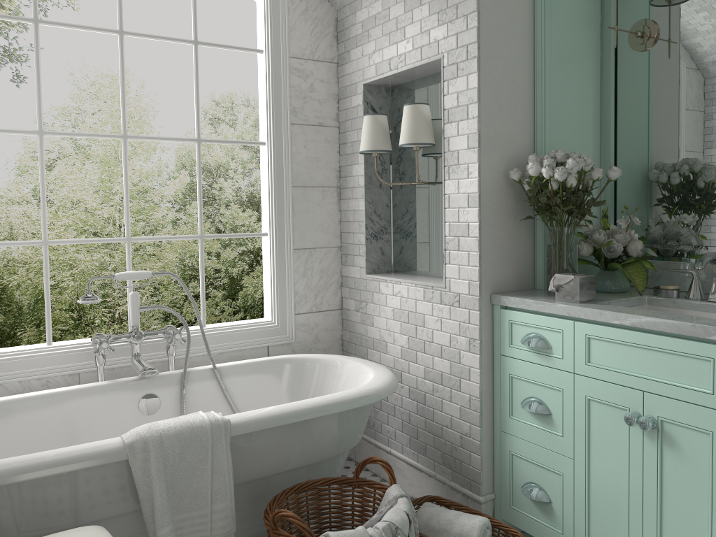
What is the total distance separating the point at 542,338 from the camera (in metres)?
2.60

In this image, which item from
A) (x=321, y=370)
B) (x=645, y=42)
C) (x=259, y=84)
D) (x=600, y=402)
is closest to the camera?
(x=600, y=402)

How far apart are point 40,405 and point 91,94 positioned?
5.98 m

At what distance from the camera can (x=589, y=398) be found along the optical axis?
2.41m

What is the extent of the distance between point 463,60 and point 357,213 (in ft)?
3.78

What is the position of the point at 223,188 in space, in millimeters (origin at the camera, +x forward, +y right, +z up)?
(8695, -1889, 758)

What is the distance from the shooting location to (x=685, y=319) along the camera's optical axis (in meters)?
2.11

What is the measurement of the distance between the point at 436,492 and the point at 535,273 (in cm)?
122

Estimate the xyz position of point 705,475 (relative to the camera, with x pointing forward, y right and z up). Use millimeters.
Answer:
(2050, 1149, -770)

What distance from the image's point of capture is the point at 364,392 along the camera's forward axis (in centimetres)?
265

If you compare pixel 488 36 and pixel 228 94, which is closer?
pixel 488 36

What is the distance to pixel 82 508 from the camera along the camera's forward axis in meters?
2.10

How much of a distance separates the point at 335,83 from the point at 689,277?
86.5 inches

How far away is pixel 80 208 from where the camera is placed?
7703 mm

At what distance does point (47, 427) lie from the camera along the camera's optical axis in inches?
106

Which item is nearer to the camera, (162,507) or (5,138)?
(162,507)

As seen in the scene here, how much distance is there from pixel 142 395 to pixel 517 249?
1.89 meters

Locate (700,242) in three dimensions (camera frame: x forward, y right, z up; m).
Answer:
(2.74, 1.52, 0.00)

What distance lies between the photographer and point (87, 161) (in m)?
7.73

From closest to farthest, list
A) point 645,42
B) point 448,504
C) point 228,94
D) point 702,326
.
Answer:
point 702,326
point 448,504
point 645,42
point 228,94

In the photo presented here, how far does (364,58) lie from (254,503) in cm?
237

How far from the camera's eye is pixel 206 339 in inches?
123
